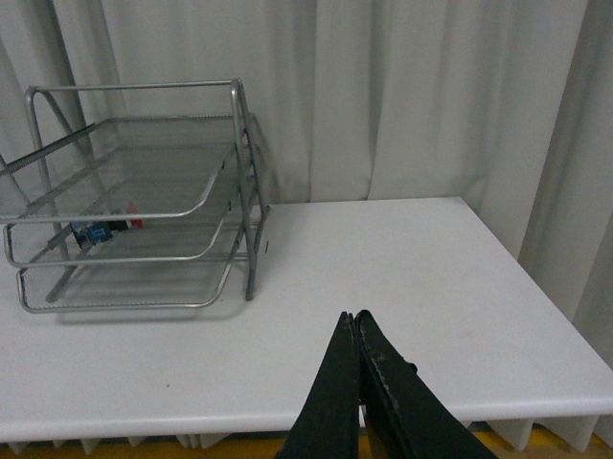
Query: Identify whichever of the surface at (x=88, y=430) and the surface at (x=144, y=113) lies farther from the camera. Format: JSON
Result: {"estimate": "surface at (x=144, y=113)"}
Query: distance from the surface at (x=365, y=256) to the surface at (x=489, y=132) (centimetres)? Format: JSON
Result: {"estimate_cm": 33.9}
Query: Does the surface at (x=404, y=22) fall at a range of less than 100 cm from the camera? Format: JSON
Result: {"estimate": true}
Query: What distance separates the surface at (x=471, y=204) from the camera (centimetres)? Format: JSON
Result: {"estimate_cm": 76.2}
